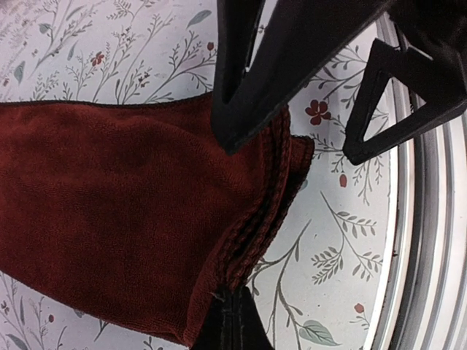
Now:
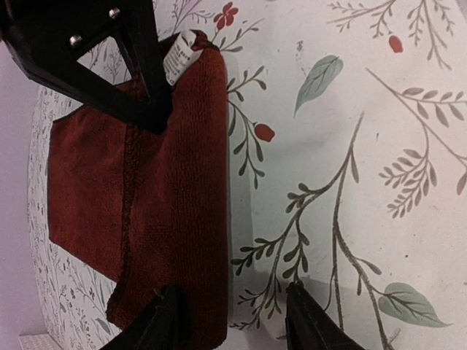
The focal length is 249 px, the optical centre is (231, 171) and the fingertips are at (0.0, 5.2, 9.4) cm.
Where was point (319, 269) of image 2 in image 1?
[263, 310]
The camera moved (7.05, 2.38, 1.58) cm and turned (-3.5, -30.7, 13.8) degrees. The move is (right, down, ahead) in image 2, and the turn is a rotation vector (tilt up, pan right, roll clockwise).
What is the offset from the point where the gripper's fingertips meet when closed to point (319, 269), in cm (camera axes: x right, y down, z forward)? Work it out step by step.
Match in image 1: (263, 310)
Lens distortion: large, but it mostly cancels out here
Without the rotation = (263, 310) rotated by (3.5, 30.7, -13.8) degrees = (464, 295)
Parallax in x = 464 - 319 = 145 px
Pixels from centre = 464 - 231 = 233 px
Depth = (focal length * move right - pixels from centre * move ahead) / parallax = (249 * 7.05 - 233 * 1.58) / 145 = (1755.45 - 368.14) / 145 = 1387.31 / 145 = 9.6 cm
Right of the camera: about 3.8 cm
Down from the camera: about 4.2 cm
Offset = (right, down, depth) - fingertips = (3.8, 4.2, 9.6) - (0.0, 5.2, 9.4) = (3.8, -1.0, 0.2) cm
If I closed now, would that point be between the fingertips? maybe
